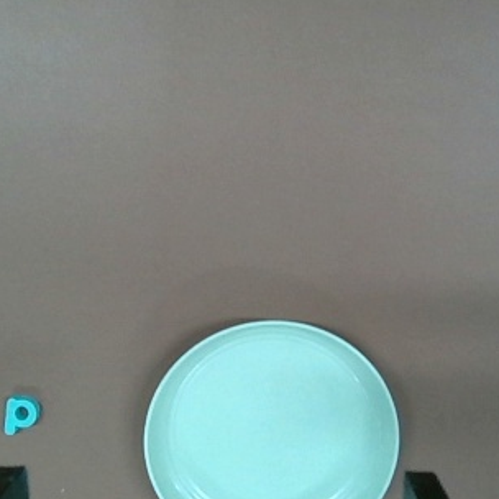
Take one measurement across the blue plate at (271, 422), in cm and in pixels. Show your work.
Physical span: about 19.7 cm
Edges: (145, 440), (398, 440)
Apparent span = 398 - 145 = 253 px
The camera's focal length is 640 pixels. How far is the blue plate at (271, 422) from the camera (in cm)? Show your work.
Distance from the camera = focal length * physical span / apparent span = 640 * 19.7 / 253 = 49.8 cm
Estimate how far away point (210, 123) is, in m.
0.475
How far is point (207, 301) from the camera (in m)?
0.497
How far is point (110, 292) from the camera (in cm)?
49.5
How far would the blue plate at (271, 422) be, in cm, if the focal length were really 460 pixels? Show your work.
Distance from the camera = focal length * physical span / apparent span = 460 * 19.7 / 253 = 35.8 cm
